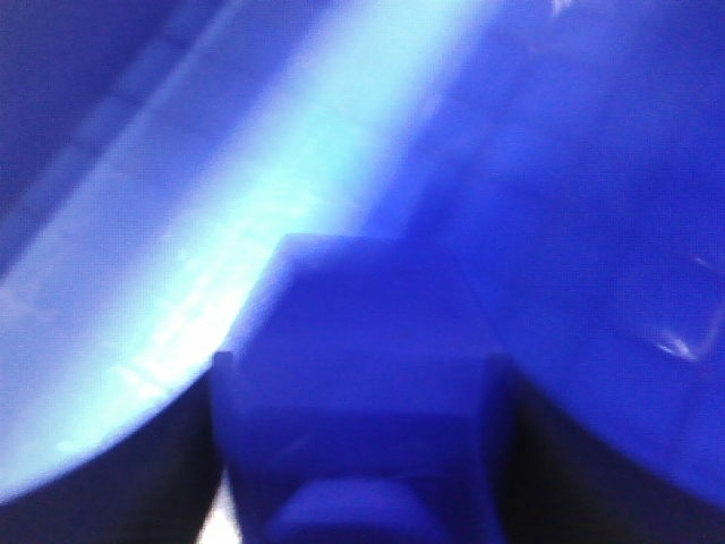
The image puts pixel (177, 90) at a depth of 25.3 centimetres.
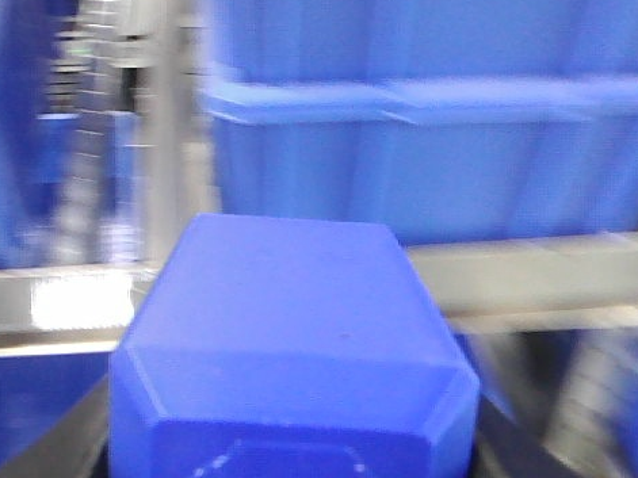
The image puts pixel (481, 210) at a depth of 56.2 centimetres.
